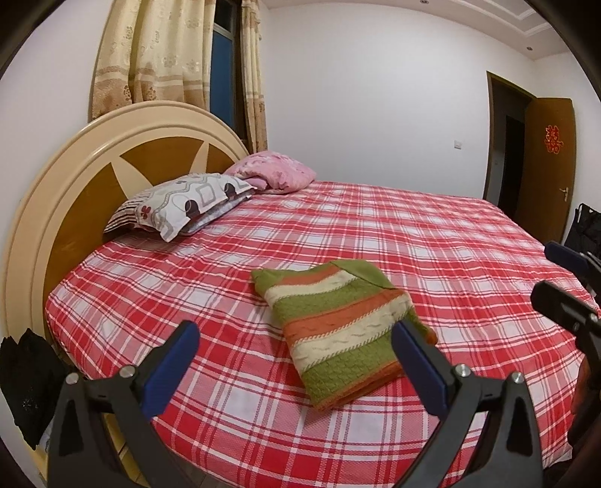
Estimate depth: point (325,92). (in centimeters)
It's about 167.7 centimeters away.
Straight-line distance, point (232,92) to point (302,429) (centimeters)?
I get 186.4 centimeters.
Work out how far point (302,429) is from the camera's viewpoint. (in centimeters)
Maybe 19.9 centimeters.
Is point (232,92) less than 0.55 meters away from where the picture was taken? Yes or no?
No.
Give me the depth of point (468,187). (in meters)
Close to 1.792 meters.
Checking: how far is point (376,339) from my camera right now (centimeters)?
The camera is 23.5 centimeters from point (376,339).
